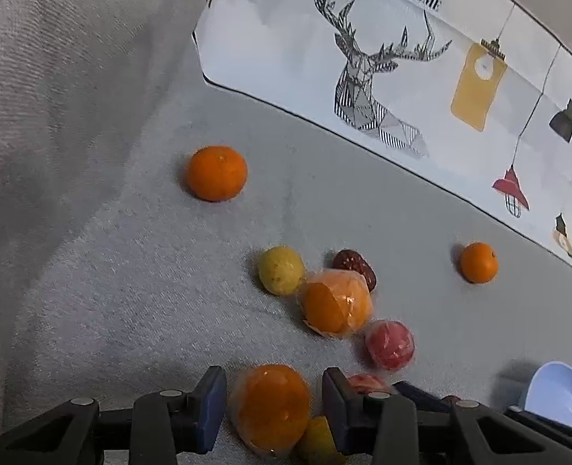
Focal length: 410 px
### Estimate the true distance between the spot at pixel <29, 105> and the spot at pixel <549, 350>. (Unit: inches)
Around 18.1in

### Work out which of the spot at pixel <417, 118> and the spot at pixel <549, 350> is closer to the camera.
The spot at pixel <549, 350>

### Distance between the spot at pixel <417, 118> and the spot at pixel <268, 60> please
(Unit: inches)
Around 7.4in

